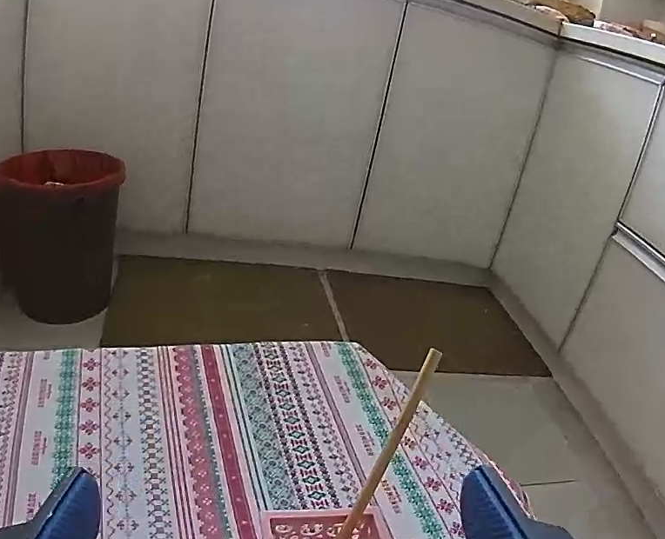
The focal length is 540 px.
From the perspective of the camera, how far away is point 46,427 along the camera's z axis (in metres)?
0.424

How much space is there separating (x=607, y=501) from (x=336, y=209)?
2.880 ft

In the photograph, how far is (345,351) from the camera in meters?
0.621

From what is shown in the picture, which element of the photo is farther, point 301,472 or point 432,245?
point 432,245

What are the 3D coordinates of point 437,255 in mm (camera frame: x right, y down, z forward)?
(277, -41, 1403)

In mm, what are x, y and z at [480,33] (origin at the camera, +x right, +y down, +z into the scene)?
(344, -549, 1124)

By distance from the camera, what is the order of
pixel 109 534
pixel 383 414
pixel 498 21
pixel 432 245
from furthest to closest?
pixel 432 245 → pixel 498 21 → pixel 383 414 → pixel 109 534

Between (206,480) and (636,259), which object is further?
(636,259)

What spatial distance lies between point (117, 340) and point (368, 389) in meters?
0.601

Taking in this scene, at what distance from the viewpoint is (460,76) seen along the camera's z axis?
1.167 metres

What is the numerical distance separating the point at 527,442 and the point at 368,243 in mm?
624

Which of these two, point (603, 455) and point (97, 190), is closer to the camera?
point (97, 190)

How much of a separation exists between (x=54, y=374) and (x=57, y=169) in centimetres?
68.6

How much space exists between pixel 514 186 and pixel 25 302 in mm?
1182

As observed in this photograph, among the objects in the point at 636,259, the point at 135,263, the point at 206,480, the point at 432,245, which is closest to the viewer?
the point at 206,480

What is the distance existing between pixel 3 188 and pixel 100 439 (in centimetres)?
64.1

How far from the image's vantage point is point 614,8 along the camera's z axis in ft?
4.407

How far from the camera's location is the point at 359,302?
4.208 ft

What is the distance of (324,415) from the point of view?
0.522 m

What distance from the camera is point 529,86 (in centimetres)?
120.4

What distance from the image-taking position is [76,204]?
0.870 metres

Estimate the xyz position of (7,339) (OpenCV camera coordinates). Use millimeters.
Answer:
(-624, 121, 893)

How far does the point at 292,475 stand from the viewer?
0.448 m
